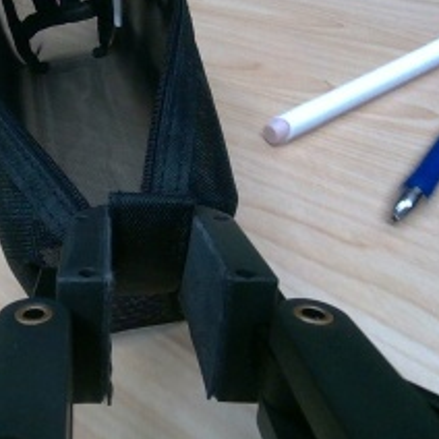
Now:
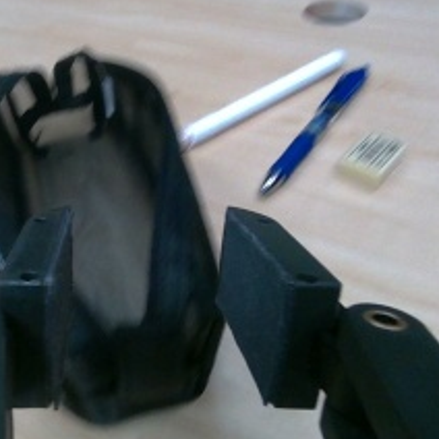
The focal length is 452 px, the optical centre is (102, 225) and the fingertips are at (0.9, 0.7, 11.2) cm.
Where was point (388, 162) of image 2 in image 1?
out of view
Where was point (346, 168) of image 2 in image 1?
out of view
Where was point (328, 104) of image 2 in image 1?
out of view
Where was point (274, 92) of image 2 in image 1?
[397, 72]
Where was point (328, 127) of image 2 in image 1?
out of view
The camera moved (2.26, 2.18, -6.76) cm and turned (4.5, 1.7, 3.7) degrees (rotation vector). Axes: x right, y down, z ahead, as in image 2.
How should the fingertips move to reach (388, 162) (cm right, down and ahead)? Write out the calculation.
Same point in image 1: out of view, so can't triangulate
Estimated depth: about 24.2 cm
Right of the camera = (x - centre x) * depth / focal length = (388 - 102) * 24.2 / 452 = 15.3 cm
Down from the camera = (y - centre y) * depth / focal length = (162 - 225) * 24.2 / 452 = -3.4 cm
From the fingertips = (right, down, depth) - fingertips = (15.3, -3.4, 24.2) - (0.9, 0.7, 11.2) = (14.4, -4.1, 13.0) cm
If I closed now, would that point be between the fingertips? no
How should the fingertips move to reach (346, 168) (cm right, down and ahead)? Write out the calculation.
Same point in image 1: out of view, so can't triangulate
Estimated depth: about 25.0 cm
Right of the camera = (x - centre x) * depth / focal length = (346 - 102) * 25.0 / 452 = 13.5 cm
Down from the camera = (y - centre y) * depth / focal length = (168 - 225) * 25.0 / 452 = -3.2 cm
From the fingertips = (right, down, depth) - fingertips = (13.5, -3.2, 25.0) - (0.9, 0.7, 11.2) = (12.6, -3.9, 13.8) cm
If I closed now, would that point be between the fingertips? no
